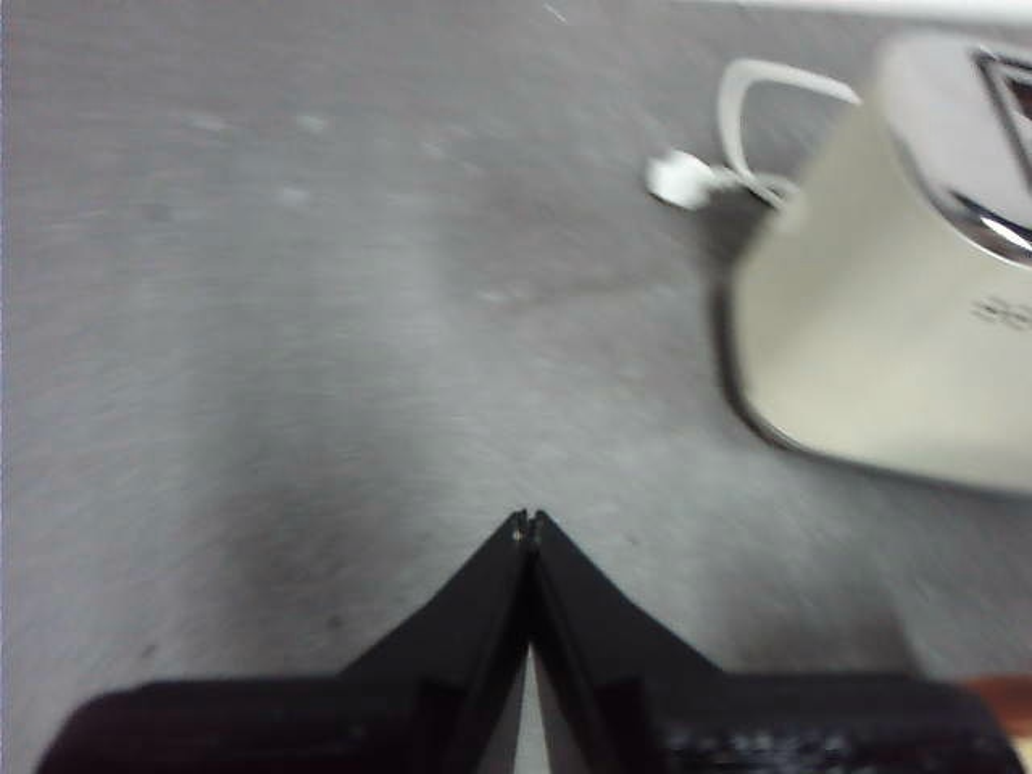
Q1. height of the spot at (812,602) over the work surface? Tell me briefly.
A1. Its height is 0.0 cm.

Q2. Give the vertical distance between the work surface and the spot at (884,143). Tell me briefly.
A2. Its height is 16.3 cm.

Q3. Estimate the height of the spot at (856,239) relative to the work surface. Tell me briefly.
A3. It's 13.1 cm up.

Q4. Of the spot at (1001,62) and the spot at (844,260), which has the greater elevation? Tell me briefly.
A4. It's the spot at (1001,62).

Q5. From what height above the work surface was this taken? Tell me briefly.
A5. The camera is at 32.8 cm.

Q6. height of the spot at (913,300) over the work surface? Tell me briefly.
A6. Its height is 13.5 cm.

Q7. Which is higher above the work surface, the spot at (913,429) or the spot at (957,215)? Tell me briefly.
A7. The spot at (957,215) is higher.

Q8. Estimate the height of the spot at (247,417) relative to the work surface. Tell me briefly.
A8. Its height is 0.0 cm.

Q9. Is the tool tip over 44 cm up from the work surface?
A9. no

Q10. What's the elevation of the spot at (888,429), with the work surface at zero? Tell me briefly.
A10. Its height is 6.2 cm.

